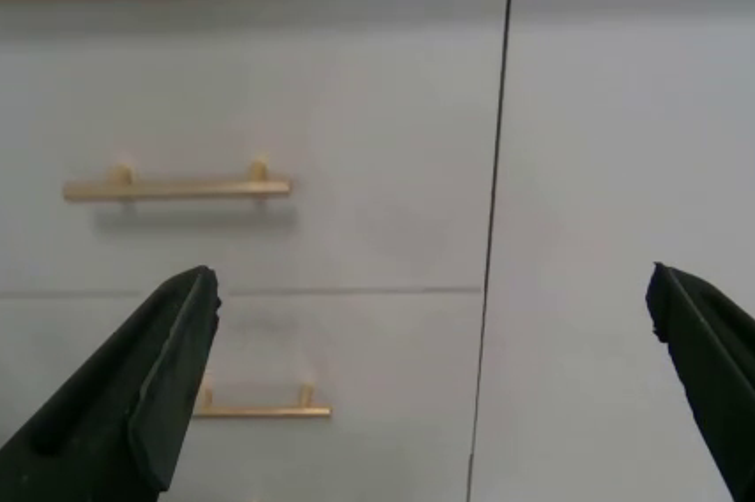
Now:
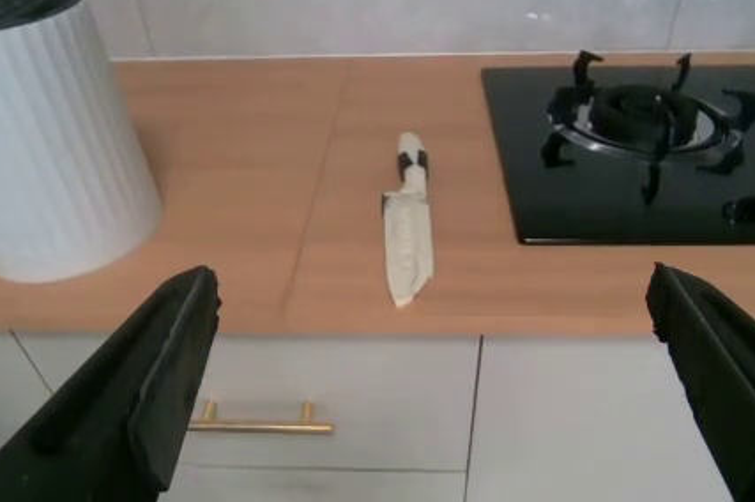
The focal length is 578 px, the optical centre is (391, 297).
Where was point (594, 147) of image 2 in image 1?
out of view
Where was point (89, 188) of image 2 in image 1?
out of view
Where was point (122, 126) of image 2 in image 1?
out of view
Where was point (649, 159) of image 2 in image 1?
out of view
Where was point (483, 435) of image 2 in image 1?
[505, 226]
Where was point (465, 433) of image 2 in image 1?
[479, 223]
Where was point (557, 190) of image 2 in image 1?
out of view
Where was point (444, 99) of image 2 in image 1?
out of view
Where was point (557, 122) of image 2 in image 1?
out of view
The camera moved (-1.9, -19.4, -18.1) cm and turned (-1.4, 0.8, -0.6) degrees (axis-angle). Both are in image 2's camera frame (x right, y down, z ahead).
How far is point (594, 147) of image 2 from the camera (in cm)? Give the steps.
In image 1: out of view, so can't triangulate
Depth ≈ 62.2 cm
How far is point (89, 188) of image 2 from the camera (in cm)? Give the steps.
In image 1: out of view, so can't triangulate
Depth ≈ 45.4 cm
